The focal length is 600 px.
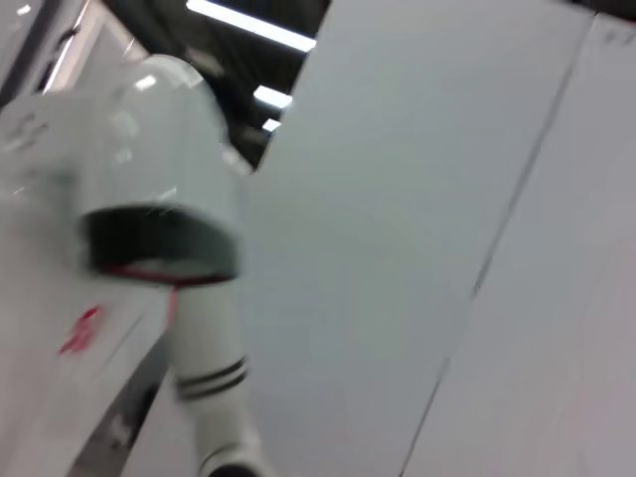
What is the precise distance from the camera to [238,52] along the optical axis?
495.1 cm

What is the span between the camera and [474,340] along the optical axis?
0.87m

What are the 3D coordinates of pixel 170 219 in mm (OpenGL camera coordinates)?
(-70, 10, -275)

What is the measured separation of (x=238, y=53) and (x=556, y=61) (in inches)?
172.28

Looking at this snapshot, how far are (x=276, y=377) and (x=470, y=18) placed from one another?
620 millimetres

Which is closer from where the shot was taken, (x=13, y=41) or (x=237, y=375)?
(x=13, y=41)

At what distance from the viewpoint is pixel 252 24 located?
4.37 m

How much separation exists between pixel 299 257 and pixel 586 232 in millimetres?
417

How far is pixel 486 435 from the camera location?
84.6 cm

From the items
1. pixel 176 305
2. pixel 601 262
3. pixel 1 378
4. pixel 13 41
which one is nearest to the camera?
pixel 1 378

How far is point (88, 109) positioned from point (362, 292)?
0.64 m

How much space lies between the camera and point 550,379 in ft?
2.77

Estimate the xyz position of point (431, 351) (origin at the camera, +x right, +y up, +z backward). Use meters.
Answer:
(0.155, -0.161, -0.872)

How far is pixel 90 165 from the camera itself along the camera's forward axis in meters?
0.26

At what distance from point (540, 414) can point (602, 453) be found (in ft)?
0.30

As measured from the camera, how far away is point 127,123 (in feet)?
0.89

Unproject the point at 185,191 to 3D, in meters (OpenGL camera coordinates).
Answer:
(-0.067, 0.024, -0.289)

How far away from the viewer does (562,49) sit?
903mm

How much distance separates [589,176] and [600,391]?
30.2cm

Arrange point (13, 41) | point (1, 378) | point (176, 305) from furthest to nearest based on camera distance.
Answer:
point (176, 305)
point (13, 41)
point (1, 378)

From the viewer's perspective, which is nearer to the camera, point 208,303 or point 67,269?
point 67,269

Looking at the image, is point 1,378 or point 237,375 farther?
point 237,375

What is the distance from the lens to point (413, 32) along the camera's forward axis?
939mm
